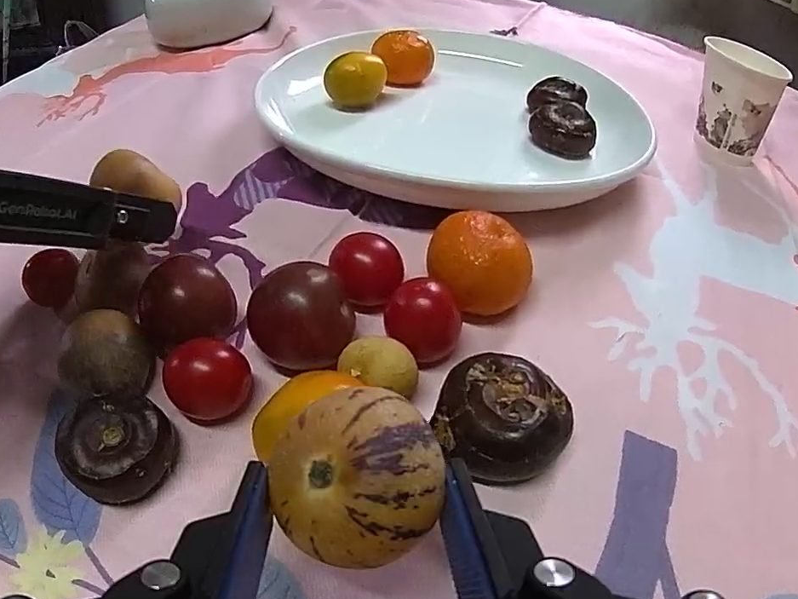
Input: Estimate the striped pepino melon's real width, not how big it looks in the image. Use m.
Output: 0.039 meters
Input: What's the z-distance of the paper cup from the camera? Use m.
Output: 0.249 meters
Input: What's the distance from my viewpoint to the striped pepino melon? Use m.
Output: 0.102 meters
